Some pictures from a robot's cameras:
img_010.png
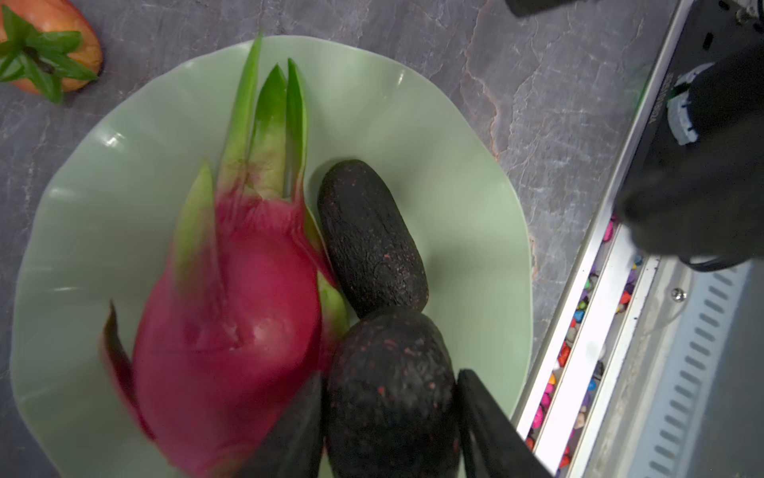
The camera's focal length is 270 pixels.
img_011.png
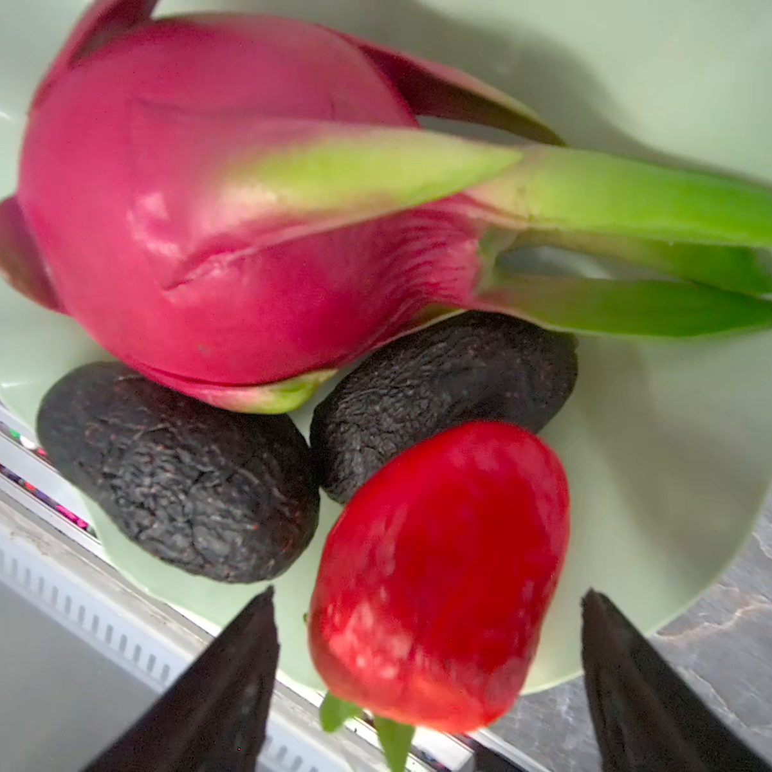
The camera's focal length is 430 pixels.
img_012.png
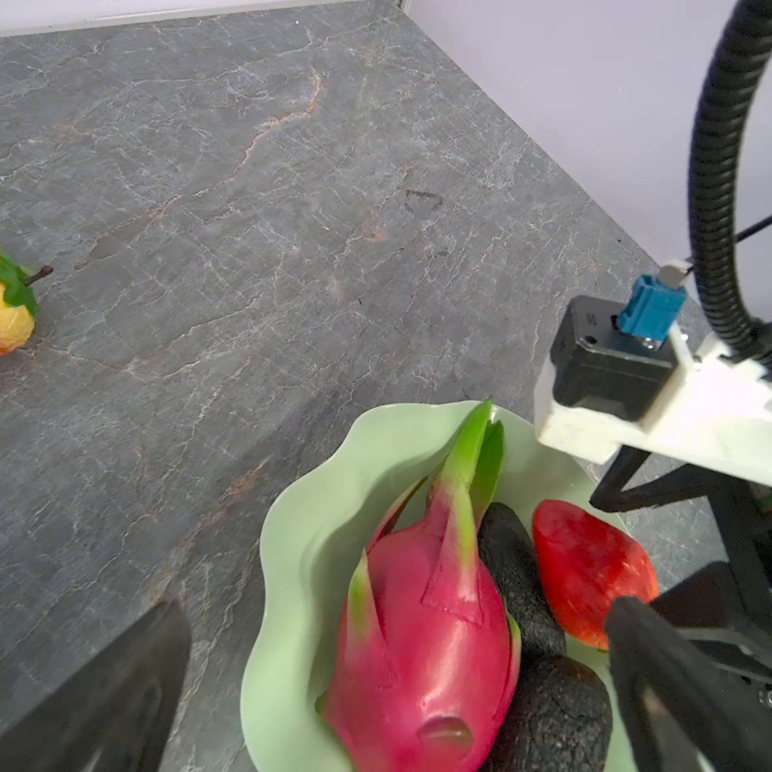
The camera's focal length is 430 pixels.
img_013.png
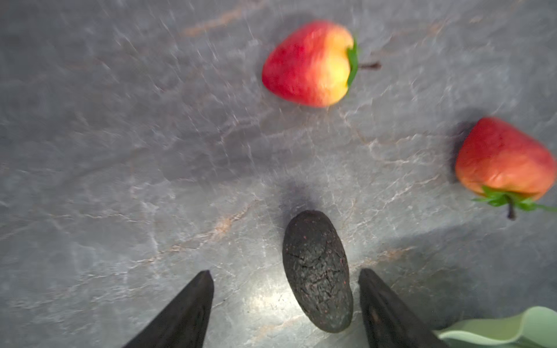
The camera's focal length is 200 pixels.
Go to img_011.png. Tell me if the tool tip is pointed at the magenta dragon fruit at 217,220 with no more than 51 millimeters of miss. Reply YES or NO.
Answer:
NO
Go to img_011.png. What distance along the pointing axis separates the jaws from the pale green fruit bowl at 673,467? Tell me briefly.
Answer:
21 millimeters forward.
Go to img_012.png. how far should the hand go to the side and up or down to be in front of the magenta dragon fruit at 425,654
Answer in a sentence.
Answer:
Move 17 millimeters to the right and 86 millimeters down.
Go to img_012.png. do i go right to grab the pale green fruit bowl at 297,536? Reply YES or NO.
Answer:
NO
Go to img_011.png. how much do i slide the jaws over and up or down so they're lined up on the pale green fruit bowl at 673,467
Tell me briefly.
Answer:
About 60 millimeters to the right and 21 millimeters up.
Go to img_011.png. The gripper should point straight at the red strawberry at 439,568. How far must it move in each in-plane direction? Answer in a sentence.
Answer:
Jog 4 millimeters to the right and 17 millimeters up.
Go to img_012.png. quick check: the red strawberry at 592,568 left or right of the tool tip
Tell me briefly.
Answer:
Hmm, right.
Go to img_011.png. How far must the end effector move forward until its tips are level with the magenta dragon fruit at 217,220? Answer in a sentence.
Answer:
That'd be 16 millimeters.
